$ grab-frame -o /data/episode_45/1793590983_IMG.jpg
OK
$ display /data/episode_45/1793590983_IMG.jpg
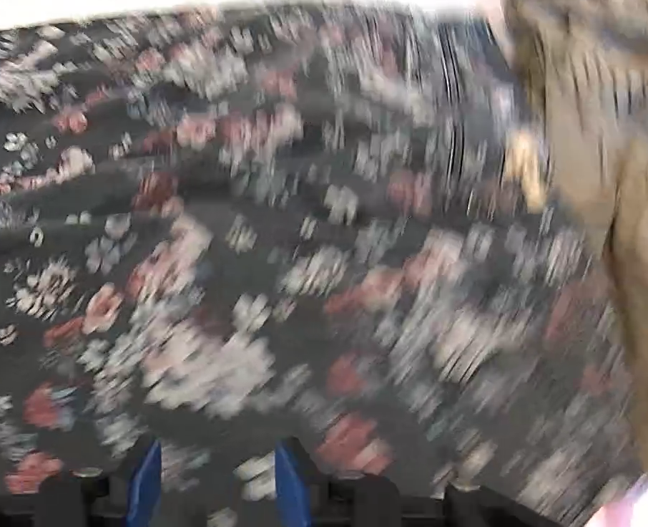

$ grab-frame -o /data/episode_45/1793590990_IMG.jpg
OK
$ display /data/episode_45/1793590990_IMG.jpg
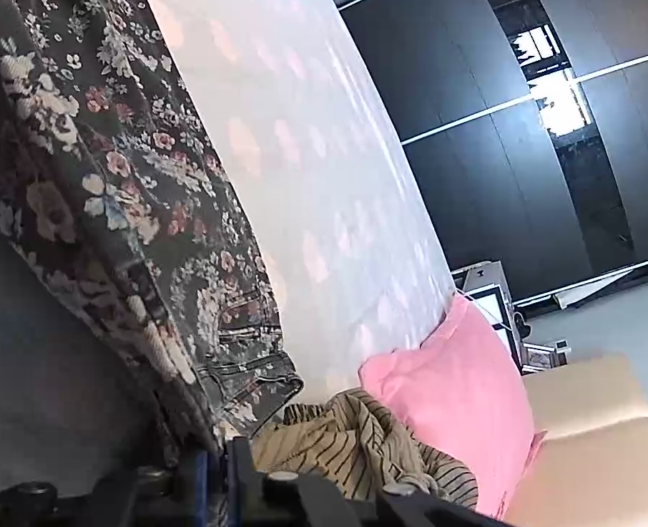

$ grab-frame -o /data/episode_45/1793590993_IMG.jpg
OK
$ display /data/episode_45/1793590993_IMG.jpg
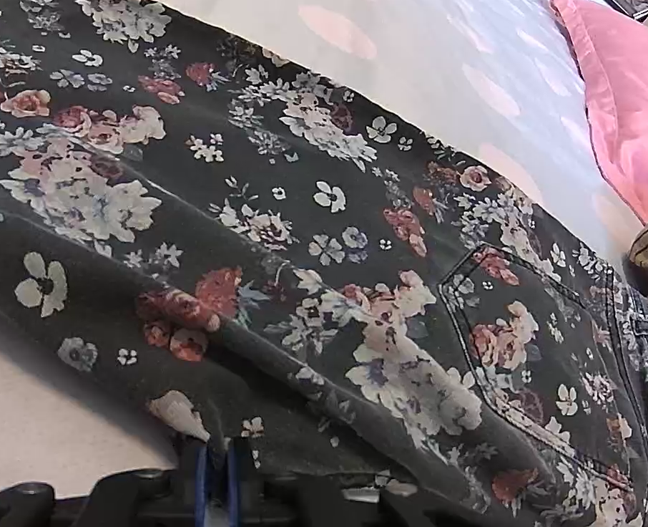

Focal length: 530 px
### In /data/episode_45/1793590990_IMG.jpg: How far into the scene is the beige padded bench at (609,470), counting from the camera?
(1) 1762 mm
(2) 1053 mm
2

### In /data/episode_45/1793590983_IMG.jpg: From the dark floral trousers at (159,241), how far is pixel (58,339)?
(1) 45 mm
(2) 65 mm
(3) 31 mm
2

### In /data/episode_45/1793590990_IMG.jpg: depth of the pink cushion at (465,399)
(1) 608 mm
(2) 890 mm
2

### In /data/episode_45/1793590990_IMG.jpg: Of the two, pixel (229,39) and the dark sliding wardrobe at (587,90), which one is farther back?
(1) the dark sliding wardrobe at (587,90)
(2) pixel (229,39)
1

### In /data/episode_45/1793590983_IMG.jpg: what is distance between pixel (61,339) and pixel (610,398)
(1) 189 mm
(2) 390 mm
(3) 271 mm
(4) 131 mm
3

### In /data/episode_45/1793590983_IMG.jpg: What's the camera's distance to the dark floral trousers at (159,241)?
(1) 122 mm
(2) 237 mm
2

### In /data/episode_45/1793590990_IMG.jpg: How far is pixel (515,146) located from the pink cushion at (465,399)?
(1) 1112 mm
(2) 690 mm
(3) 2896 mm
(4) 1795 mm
4

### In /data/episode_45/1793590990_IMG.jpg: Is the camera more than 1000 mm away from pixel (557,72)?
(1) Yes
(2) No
1

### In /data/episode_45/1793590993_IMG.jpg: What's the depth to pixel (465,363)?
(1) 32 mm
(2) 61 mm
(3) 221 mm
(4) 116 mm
3

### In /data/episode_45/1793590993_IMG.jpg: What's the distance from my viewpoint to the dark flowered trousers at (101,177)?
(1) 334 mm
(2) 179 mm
2

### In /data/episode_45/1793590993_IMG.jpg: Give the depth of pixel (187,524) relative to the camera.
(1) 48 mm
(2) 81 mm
2

